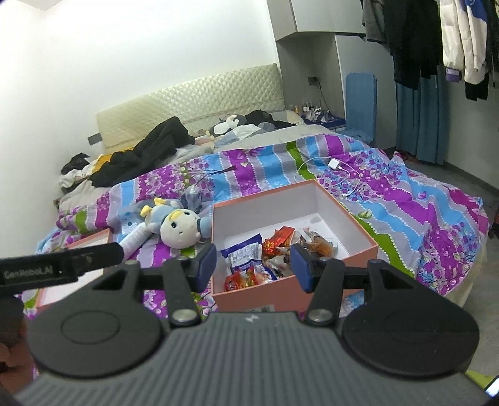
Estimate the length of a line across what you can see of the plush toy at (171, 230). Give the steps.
Actual size ≈ 12.6 cm
Edge pixels: (165, 244), (183, 207)
Size in the image = sqrt((183 - 165)^2 + (244 - 207)^2) = 41 px
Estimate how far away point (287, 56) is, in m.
2.006
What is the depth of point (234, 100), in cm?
206.0
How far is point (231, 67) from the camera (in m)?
2.001
